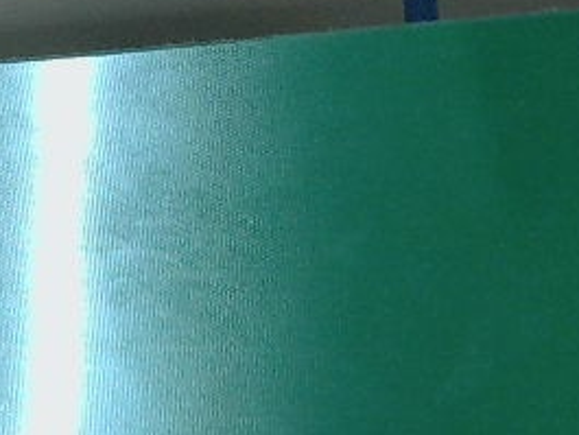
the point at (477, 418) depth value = 10.1 in
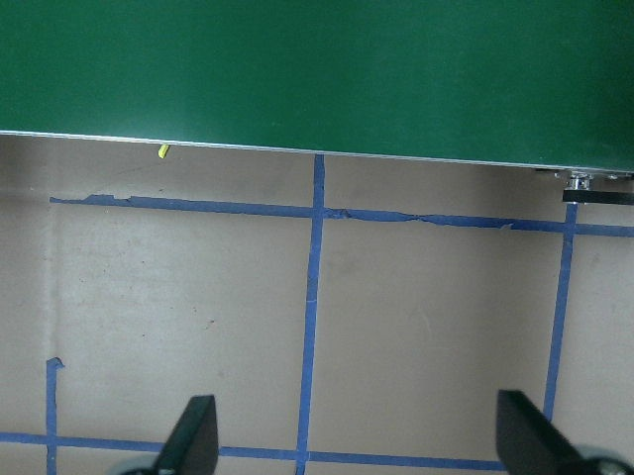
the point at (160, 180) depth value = 17.0 in
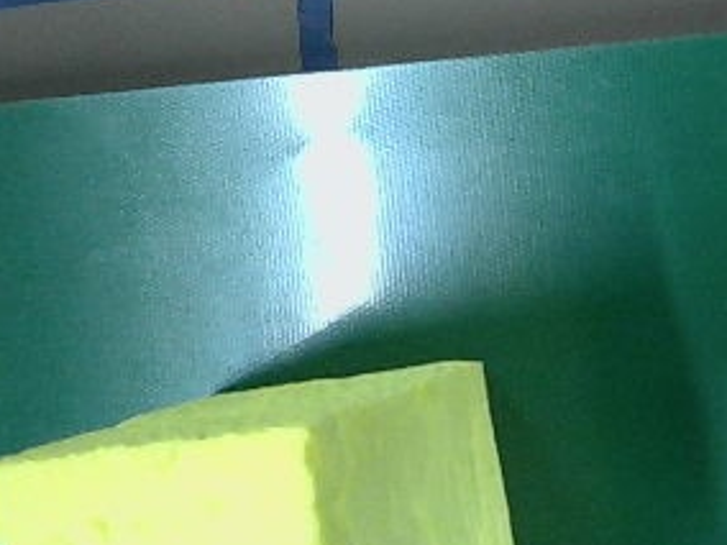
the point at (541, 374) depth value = 8.1 in
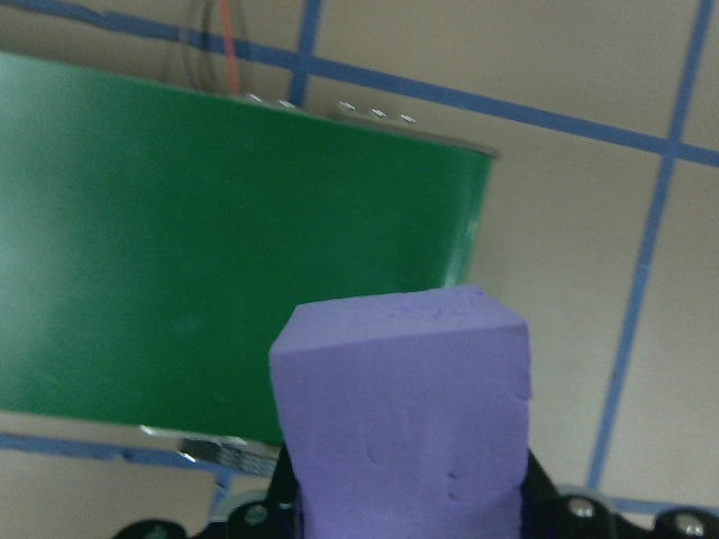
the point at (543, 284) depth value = 12.8 in
